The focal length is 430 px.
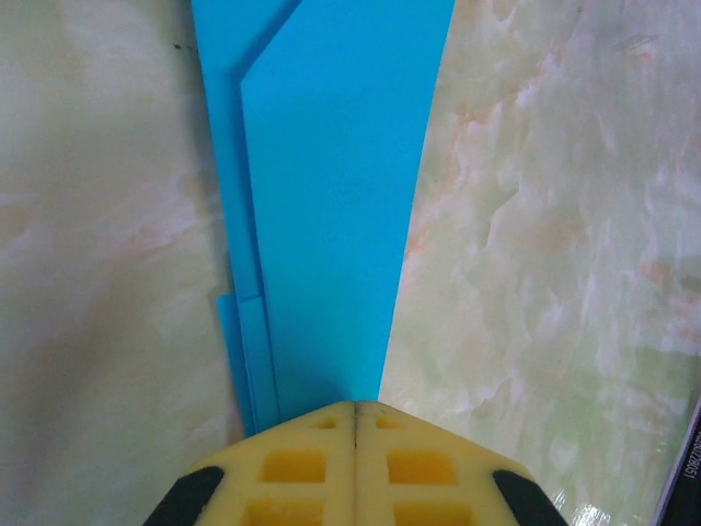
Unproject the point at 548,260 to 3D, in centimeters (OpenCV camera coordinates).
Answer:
(7.3, -0.1, 15.8)

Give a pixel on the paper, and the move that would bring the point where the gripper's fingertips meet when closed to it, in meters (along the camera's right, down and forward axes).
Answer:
(329, 197), offset (-0.005, -0.043, -0.007)

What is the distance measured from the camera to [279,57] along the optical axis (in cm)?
7.9

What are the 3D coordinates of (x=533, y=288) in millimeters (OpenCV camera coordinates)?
(65, 9, 151)

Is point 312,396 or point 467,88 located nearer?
point 312,396

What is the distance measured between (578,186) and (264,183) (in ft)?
0.475

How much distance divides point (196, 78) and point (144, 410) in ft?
0.185

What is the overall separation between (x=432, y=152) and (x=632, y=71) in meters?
0.167

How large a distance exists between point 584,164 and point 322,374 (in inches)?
5.87

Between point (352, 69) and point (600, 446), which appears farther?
point (600, 446)

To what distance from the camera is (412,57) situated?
100mm

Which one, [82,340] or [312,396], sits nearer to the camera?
[82,340]

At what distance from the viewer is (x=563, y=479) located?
17.1cm

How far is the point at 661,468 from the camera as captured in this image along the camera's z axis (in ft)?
0.843

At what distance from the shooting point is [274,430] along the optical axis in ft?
0.253

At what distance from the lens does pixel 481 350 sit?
0.429 feet

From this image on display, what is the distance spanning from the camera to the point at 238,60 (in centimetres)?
7.5

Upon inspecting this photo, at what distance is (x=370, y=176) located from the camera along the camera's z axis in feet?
0.310
